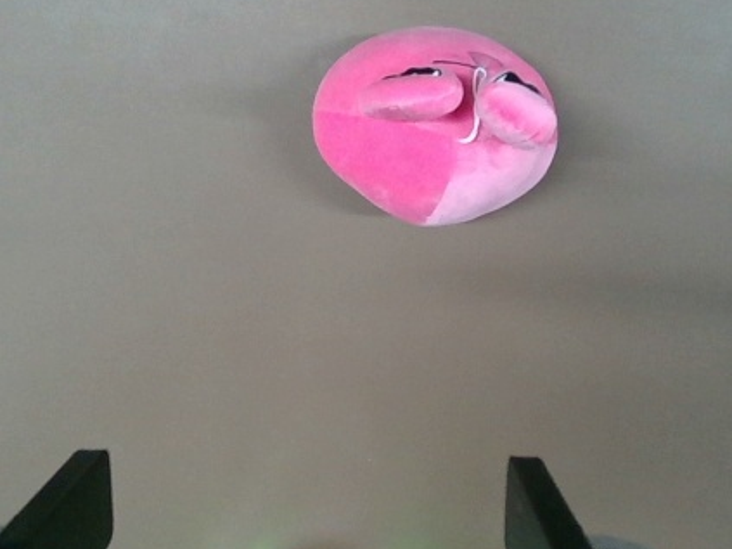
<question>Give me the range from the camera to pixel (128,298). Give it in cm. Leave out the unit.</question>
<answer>64.0</answer>
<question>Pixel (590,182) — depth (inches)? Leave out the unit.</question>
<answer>22.7</answer>
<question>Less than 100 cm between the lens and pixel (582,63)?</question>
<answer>Yes.</answer>
